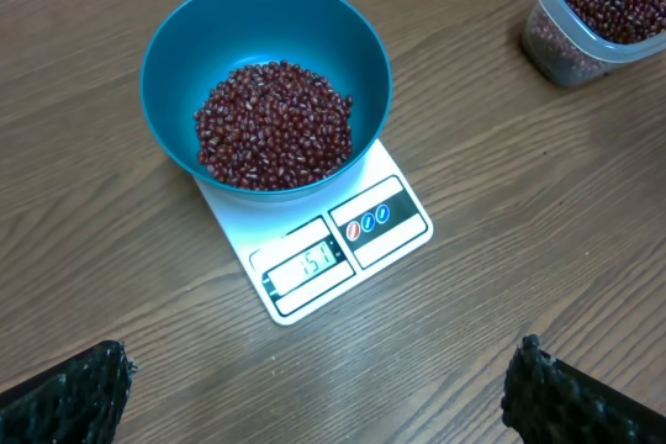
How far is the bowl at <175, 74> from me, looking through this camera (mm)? The bowl at <175, 74> appears at a camera distance of 296 mm.
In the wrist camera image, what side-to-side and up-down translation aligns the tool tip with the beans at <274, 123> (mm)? Getting the TCP in line with the beans at <274, 123> takes 39 mm left and 5 mm up.
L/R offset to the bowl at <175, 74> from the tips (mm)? The left/right gap between the gripper fingers and the bowl at <175, 74> measures 110 mm left.
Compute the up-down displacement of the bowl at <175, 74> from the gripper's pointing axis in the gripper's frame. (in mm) According to the wrist camera, the bowl at <175, 74> sits relative to the claw's center line at 41 mm up.
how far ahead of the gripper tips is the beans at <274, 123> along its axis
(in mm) Only counting the approach direction, the beans at <274, 123> are forward of the fingertip plane by 240 mm.
